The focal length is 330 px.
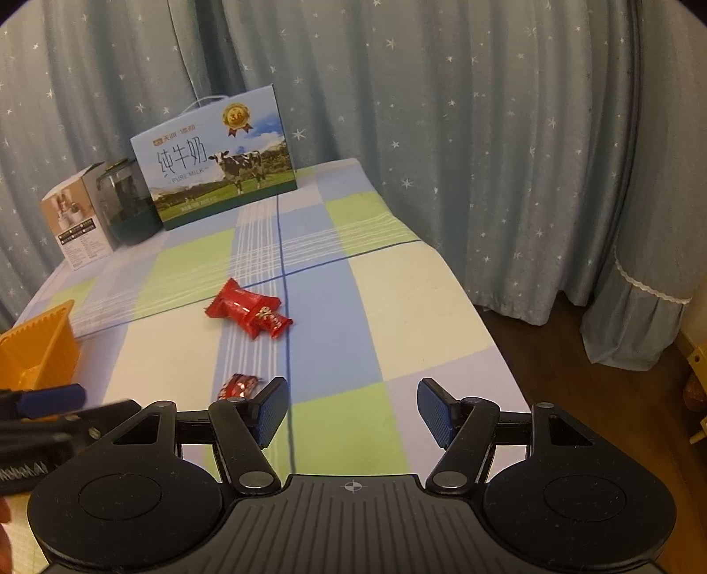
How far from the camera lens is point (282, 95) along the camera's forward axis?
0.634 m

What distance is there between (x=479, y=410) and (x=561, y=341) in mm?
1323

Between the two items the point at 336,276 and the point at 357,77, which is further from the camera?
the point at 357,77

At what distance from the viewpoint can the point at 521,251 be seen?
1042 millimetres

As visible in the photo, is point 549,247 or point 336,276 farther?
point 549,247

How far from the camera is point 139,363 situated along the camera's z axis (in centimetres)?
30.9

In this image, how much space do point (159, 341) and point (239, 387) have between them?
0.498 feet

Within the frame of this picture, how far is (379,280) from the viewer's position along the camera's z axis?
0.347 metres

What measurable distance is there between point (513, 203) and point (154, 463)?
1115mm

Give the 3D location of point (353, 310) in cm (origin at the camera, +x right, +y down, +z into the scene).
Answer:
(0.1, 0.4, 31.9)

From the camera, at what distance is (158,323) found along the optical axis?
355 millimetres

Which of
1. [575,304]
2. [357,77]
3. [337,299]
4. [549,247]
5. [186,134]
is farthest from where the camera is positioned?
[575,304]

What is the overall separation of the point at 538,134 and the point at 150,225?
3.349 ft

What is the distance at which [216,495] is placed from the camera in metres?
0.050

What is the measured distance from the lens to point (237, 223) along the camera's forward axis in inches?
20.34

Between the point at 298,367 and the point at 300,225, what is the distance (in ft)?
0.829

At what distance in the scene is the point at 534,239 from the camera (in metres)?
0.979

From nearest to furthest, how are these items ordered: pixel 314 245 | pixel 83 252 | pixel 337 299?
pixel 337 299 < pixel 314 245 < pixel 83 252

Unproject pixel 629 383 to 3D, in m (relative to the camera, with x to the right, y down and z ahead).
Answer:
(1.065, 0.296, 0.914)

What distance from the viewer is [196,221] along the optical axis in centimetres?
56.3

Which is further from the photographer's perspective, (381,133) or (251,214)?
(381,133)

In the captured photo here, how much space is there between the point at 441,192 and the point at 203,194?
1.990ft

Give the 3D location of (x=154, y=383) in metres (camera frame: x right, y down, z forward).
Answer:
(-0.199, 0.078, 0.285)
